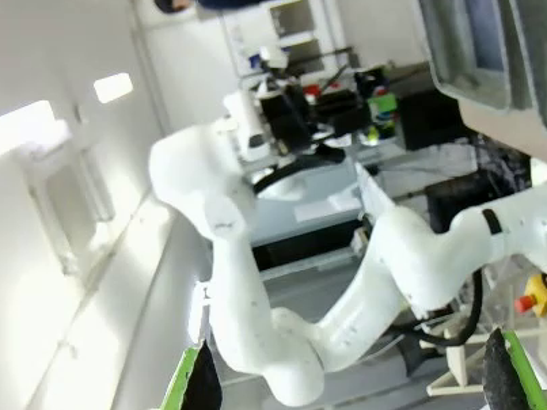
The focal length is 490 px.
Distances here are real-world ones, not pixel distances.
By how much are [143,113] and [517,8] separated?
4968 mm

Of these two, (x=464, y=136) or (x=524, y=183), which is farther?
(x=524, y=183)

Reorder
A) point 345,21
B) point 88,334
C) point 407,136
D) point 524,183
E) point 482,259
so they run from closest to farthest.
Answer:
point 482,259
point 407,136
point 524,183
point 88,334
point 345,21

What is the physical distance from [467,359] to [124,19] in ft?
16.07

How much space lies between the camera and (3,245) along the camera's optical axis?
221.7 cm

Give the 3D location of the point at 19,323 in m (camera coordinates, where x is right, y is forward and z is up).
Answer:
(-1.230, 2.134, -0.552)

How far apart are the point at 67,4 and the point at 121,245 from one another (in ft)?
6.96

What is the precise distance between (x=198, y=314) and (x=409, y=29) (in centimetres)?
322.6

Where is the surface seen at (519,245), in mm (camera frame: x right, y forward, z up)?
(463, 859, -74)

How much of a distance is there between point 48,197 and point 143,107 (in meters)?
2.52

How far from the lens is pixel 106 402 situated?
2.62 metres

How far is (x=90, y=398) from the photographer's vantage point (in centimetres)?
247.3

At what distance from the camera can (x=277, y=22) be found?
5.48 meters

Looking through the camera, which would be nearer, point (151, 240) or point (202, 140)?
point (202, 140)

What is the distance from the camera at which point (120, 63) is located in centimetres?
480.8

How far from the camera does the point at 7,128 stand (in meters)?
2.54

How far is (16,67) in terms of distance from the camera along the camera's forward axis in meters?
2.79

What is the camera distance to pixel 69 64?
359.9 cm

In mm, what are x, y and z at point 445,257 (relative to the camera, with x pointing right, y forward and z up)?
(298, 826, -90)

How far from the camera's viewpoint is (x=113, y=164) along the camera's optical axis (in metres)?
3.92

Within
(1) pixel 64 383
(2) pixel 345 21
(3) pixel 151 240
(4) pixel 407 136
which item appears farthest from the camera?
(2) pixel 345 21

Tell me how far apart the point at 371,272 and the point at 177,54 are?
207.61 inches

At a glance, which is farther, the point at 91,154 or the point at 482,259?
the point at 91,154
